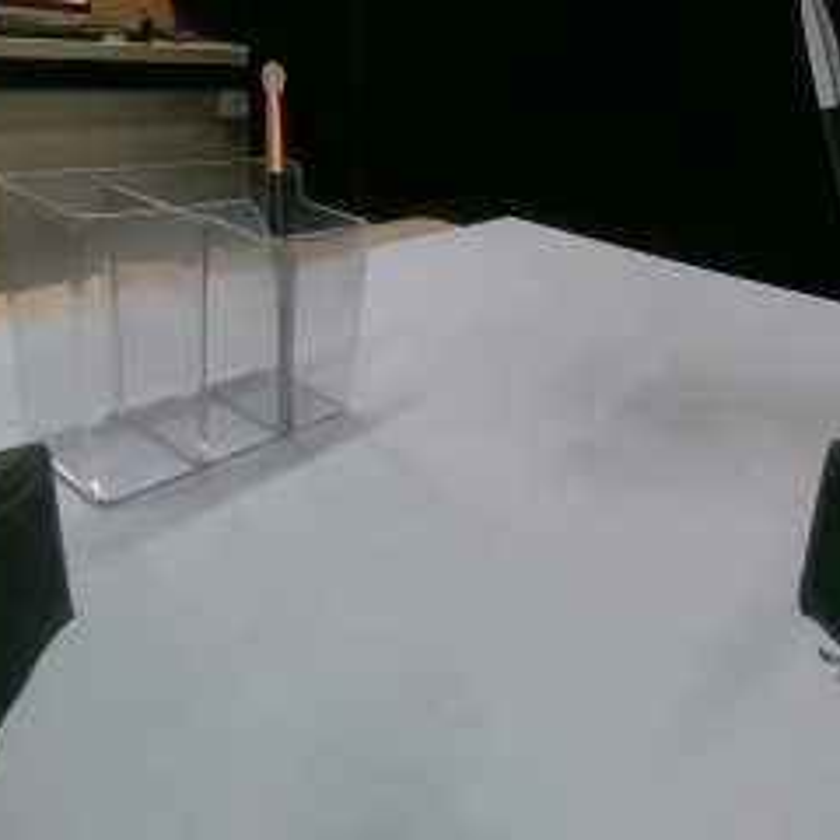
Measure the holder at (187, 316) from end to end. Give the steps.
Physical size: about 13.2 cm
Edge pixels: (12, 341), (357, 316)
Size in the image = sqrt((357 - 12)^2 + (341 - 316)^2) = 346 px
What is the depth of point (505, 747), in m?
0.189
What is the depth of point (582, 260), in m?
0.625
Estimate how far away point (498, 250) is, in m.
0.622
